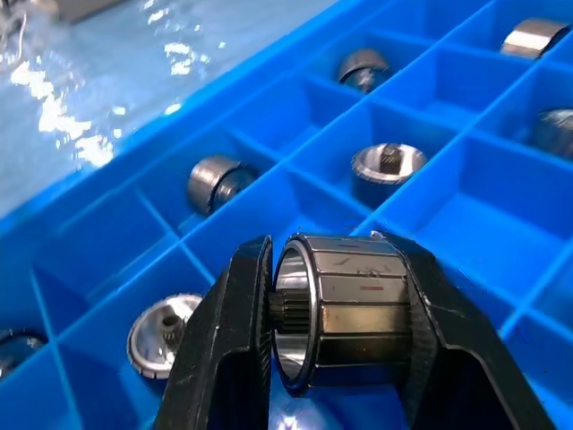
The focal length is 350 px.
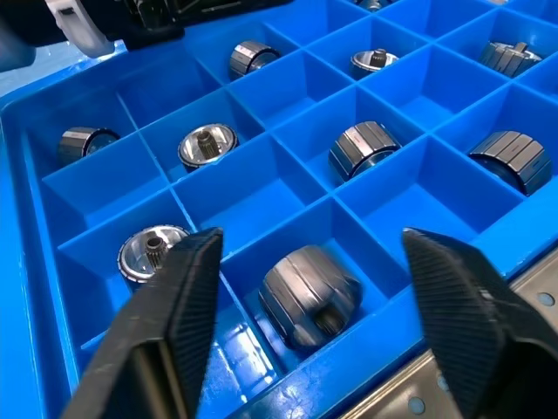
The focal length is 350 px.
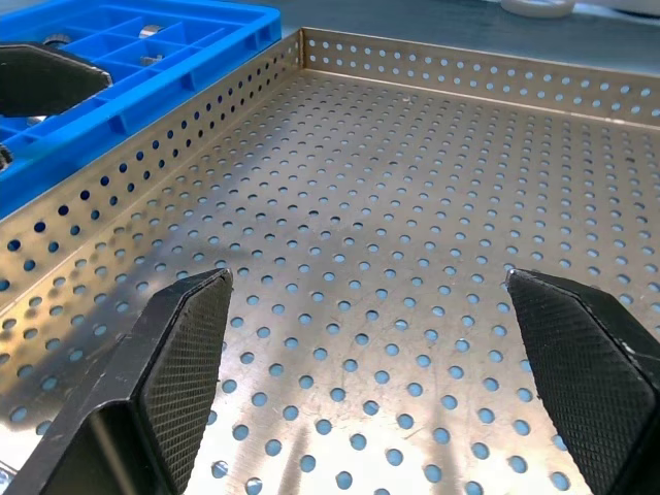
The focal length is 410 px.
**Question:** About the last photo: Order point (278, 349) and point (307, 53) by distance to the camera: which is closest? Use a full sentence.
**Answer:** The nearer to the camera, of point (278, 349) and point (307, 53), is point (278, 349).

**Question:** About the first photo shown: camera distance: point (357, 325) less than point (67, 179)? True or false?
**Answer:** true

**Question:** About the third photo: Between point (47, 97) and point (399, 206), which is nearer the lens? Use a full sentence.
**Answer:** Out of point (399, 206) and point (47, 97), closest to the camera is point (47, 97).

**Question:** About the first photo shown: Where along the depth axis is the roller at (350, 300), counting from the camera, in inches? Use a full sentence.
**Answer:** The scene depth at the roller at (350, 300) is 2.7 inches.

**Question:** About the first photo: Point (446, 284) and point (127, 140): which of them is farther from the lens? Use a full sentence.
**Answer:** Out of point (446, 284) and point (127, 140), the one further from the camera is point (127, 140).

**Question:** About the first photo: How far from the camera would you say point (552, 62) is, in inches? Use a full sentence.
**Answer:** The scene depth at point (552, 62) is 6.3 inches.

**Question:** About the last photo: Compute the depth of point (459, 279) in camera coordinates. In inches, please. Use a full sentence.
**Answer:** The image puts point (459, 279) at a depth of 8.9 inches.

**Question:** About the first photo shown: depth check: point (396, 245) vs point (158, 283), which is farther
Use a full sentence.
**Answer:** Given point (396, 245) and point (158, 283), the farther one from the lens is point (158, 283).

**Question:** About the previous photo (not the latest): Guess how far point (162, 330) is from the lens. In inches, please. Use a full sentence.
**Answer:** Looking through the camera, point (162, 330) is about 2.4 inches away.

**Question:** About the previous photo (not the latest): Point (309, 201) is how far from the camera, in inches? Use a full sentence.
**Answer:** The distance between the lens and point (309, 201) is 6.3 inches.

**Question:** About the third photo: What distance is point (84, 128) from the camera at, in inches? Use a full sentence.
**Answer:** Point (84, 128) sits 8.7 inches from the camera.

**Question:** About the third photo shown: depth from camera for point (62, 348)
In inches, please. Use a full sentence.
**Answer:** Point (62, 348) appears at a camera distance of 7.6 inches.

